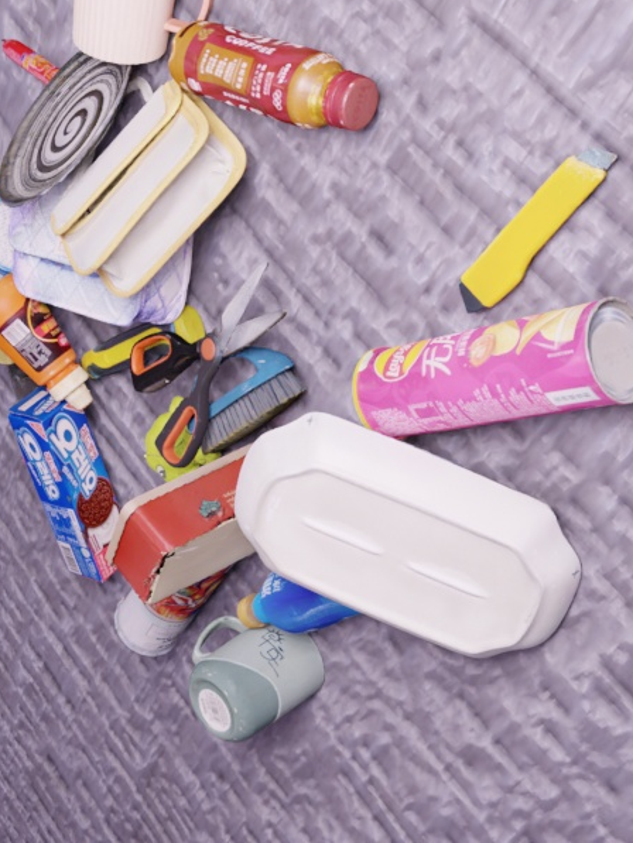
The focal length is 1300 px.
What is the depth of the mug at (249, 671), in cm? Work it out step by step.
Opposite edges: (190, 678), (325, 678)
Actual size parallel to the image plane ~ 12.5 cm
Size in the image = 325 - 190 = 135 px
Distance from the camera = focal length * actual size / size in the image = 1300 * 12.5 / 135 = 120.4 cm
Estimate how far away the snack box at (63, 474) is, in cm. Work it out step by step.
Opposite edges: (36, 389), (109, 577)
Actual size parallel to the image plane ~ 20.8 cm
Size in the image = sqrt((109 - 36)**2 + (577 - 389)**2) = 202 px
Distance from the camera = focal length * actual size / size in the image = 1300 * 20.8 / 202 = 133.9 cm
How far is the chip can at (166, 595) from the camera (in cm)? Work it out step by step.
Opposite edges: (234, 517), (127, 646)
Actual size parallel to the image plane ~ 16.3 cm
Size in the image = sqrt((234 - 127)**2 + (646 - 517)**2) = 168 px
Distance from the camera = focal length * actual size / size in the image = 1300 * 16.3 / 168 = 126.1 cm
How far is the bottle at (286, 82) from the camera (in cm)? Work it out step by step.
Opposite edges: (171, 51), (378, 106)
Actual size parallel to the image plane ~ 16.0 cm
Size in the image = sqrt((378 - 171)**2 + (106 - 51)**2) = 214 px
Distance from the camera = focal length * actual size / size in the image = 1300 * 16.0 / 214 = 97.2 cm
